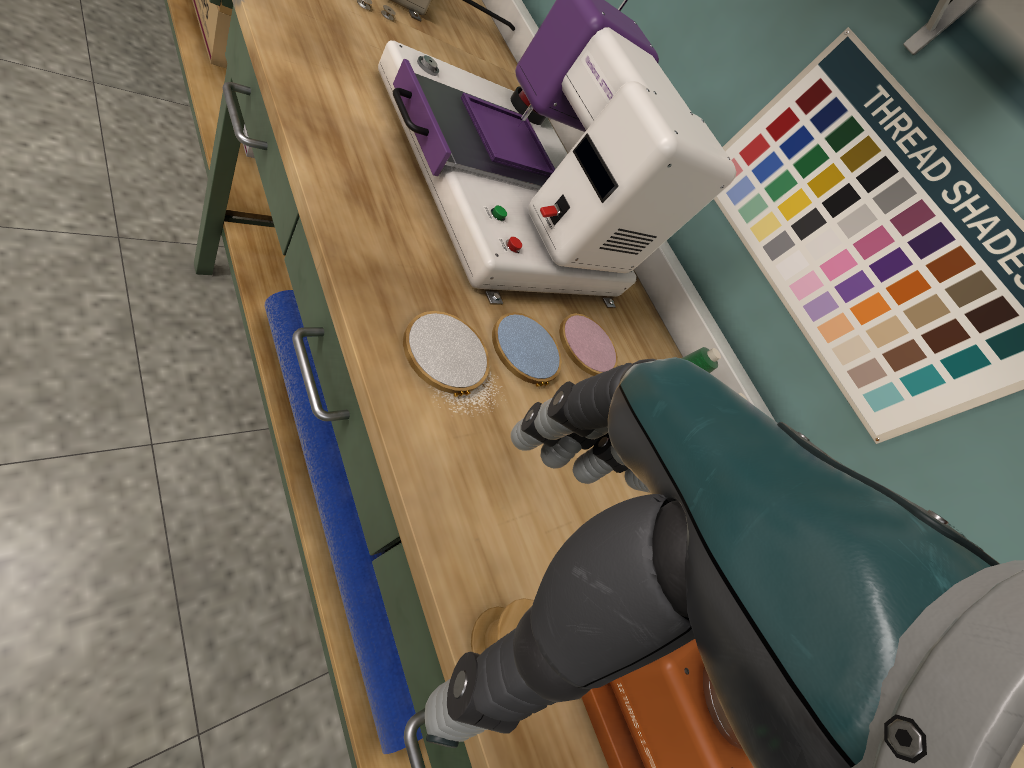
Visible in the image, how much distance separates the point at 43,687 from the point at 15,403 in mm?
554

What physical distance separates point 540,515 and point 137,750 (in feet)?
2.966

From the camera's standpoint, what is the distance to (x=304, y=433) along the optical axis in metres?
1.022

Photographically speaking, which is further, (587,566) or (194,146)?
(194,146)

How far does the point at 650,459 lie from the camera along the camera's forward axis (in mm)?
109

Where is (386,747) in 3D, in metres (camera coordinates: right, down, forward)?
(-0.216, 0.626, 0.840)

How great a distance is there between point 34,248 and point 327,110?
3.201 ft

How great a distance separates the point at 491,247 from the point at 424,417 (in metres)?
0.273

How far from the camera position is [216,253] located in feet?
4.341

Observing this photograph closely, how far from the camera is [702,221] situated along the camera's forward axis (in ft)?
3.229

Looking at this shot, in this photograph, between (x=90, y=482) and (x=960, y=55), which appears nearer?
(x=960, y=55)

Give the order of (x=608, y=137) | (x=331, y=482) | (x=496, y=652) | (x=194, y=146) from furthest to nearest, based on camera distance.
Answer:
(x=194, y=146) > (x=331, y=482) > (x=608, y=137) > (x=496, y=652)

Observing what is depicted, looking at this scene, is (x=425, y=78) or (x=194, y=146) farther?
(x=194, y=146)

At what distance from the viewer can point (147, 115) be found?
1.528 meters

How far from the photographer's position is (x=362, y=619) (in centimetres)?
89.8

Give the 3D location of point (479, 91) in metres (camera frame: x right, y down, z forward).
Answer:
(-0.060, -0.543, 0.906)

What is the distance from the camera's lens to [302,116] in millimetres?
687

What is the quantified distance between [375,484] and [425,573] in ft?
0.433

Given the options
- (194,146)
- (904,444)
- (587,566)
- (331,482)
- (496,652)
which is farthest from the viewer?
(194,146)

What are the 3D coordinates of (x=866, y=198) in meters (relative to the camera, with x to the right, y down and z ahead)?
(0.566, -0.296, 0.779)

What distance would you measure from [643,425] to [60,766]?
3.996 ft

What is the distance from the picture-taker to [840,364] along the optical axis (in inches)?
32.47

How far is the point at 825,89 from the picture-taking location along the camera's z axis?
0.808m
